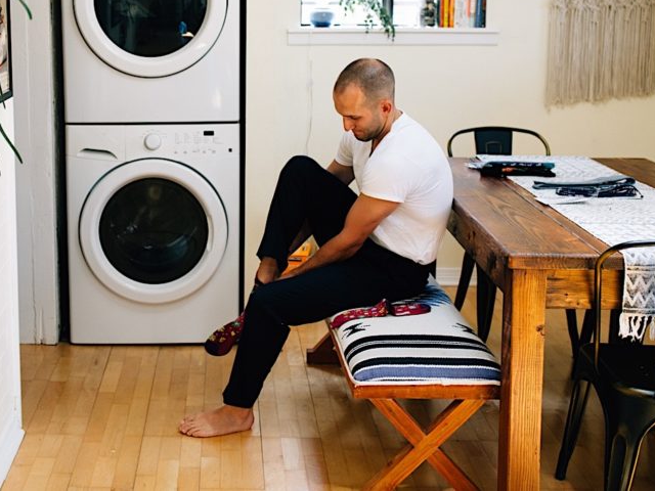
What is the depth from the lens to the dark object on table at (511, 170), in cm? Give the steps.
Edges: (476, 169), (553, 168)
Actual span parallel to the image plane ≈ 27.0 cm
Span in pixels = √((553 − 476)² + (169 − 168)²) = 77 px
Focal length ≈ 990 px
Depth = focal length × actual span / span in pixels = 990 × 27.0 / 77 = 347.1 cm
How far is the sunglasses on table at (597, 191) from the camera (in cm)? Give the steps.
Edges: (555, 190), (638, 190)
Actual span parallel to the image plane ≈ 26.2 cm
Span in pixels = 638 − 555 = 83 px
Depth = focal length × actual span / span in pixels = 990 × 26.2 / 83 = 312.5 cm
